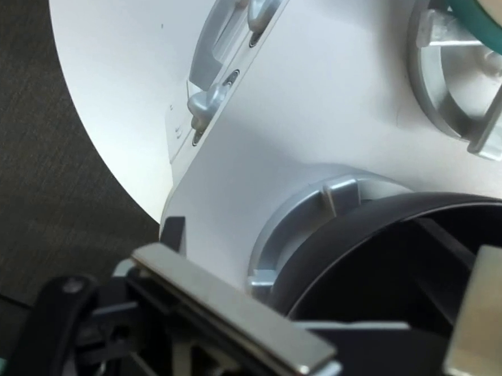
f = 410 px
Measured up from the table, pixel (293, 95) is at 43.6 centimeters.
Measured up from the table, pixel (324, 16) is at 43.6 centimeters.
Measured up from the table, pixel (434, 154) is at 43.4 centimeters.
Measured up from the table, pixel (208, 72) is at 32.4 centimeters.
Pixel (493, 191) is 43.2 centimeters above the table.
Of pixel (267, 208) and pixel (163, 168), pixel (163, 168) is lower.
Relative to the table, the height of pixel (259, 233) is 43.7 centimeters.
